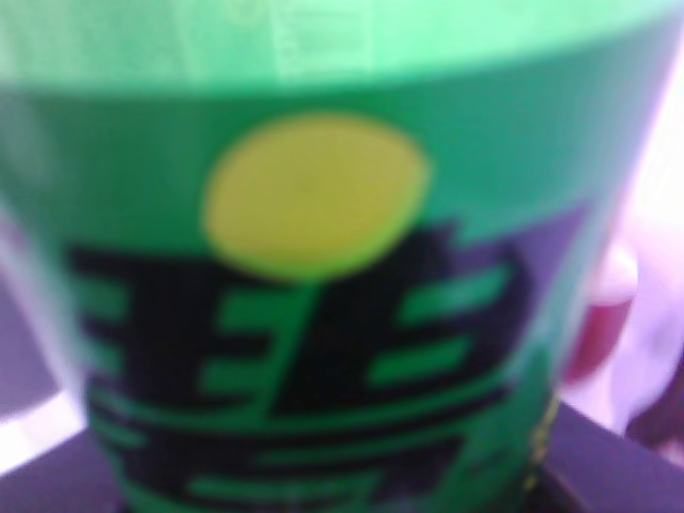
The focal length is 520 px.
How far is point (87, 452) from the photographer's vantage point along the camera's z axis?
67mm

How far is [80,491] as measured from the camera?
0.06 metres

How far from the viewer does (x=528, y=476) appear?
0.06 metres

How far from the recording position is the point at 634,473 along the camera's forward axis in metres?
0.06

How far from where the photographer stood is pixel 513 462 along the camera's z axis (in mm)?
64

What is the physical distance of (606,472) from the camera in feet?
0.20

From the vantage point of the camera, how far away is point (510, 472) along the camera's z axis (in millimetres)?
64
